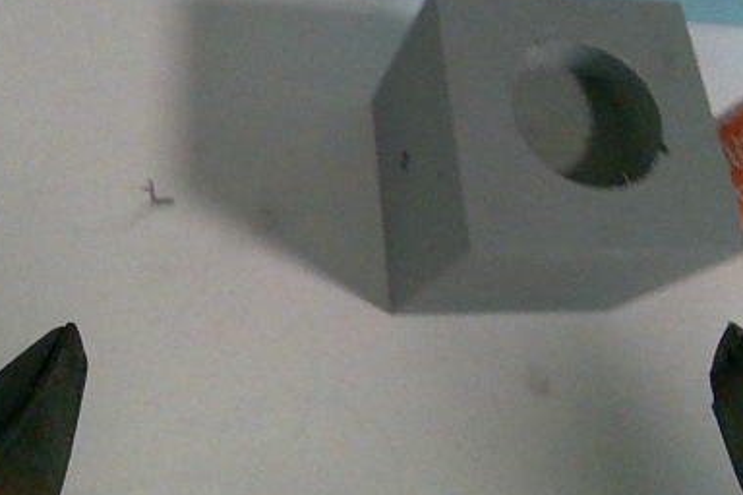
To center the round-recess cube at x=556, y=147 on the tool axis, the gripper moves 6.8 centimetres to the right and 4.6 centimetres down.
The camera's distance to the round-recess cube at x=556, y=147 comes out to 24.4 centimetres.
